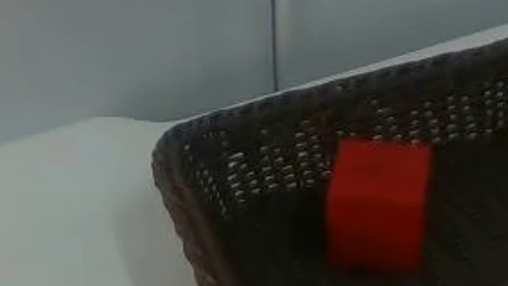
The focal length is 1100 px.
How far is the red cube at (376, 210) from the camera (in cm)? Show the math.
Real size ~ 6.7 cm
Opposite edges: (371, 268), (382, 142)
Size in the image = sqrt((382 - 371)**2 + (268 - 142)**2) = 126 px
Depth = focal length * real size / size in the image = 1100 * 6.7 / 126 = 58.5 cm
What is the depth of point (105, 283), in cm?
63.7
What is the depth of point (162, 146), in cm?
60.9
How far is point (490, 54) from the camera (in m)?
0.641
